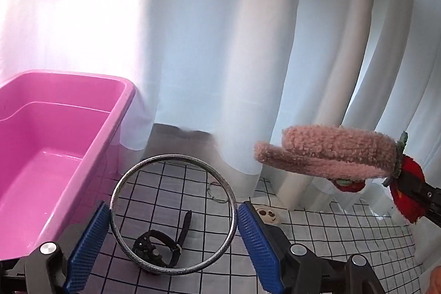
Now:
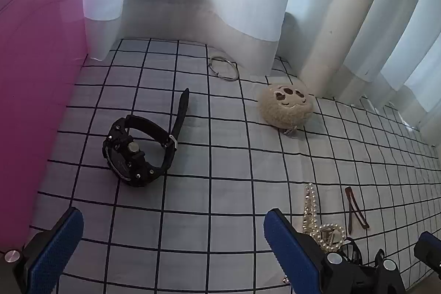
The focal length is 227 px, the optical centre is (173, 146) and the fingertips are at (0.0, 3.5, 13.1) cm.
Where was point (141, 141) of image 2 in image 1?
[156, 245]
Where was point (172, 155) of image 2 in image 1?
[177, 257]
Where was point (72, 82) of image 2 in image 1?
[107, 192]
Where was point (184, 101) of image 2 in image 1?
[188, 219]
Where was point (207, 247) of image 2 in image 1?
out of view
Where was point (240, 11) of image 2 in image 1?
[234, 148]
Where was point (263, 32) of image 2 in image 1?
[249, 167]
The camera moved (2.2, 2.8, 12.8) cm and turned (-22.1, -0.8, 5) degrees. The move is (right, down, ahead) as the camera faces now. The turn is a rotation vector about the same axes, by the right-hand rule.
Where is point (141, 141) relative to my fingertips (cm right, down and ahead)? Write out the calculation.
Match in image 1: (156, 245)
Lens distortion: small
With the camera's turn undone = (156, 245) rotated by (22.1, 0.8, -5) degrees = (165, 153)
Disparity in x = 165 − 141 = 24 px
Pixels from centre = 165 − 173 = -8 px
Depth = (focal length × move right − pixels from centre × move ahead) ÷ disparity = (227 × 2.2 − (-8) × 12.8) ÷ 24 = (499.4 − (-102.4)) ÷ 24 = 601.8 ÷ 24 = 25.1 cm
Right of the camera ≈ -3.7 cm
Down from the camera ≈ -0.5 cm
From the fingertips = (right, down, depth) − fingertips = (-3.7, -0.5, 25.1) − (0.0, 3.5, 13.1) = (-3.7, -4.0, 12.0) cm
Is that point where the fingertips would close? no
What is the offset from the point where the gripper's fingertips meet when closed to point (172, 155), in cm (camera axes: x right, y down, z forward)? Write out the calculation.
Match in image 1: (177, 257)
Lens distortion: too large to triangulate
Depth ≈ 22.7 cm
Right of the camera = (x − centre x) × depth ÷ focal length = (172 − 173) × 22.7 ÷ 227 = -0.1 cm
Down from the camera = (y − centre y) × depth ÷ focal length = (155 − 146) × 22.7 ÷ 227 = 0.9 cm
From the fingertips = (right, down, depth) − fingertips = (-0.1, 0.9, 22.7) − (0.0, 3.5, 13.1) = (-0.1, -2.6, 9.6) cm
Is that point where the fingertips would close? no
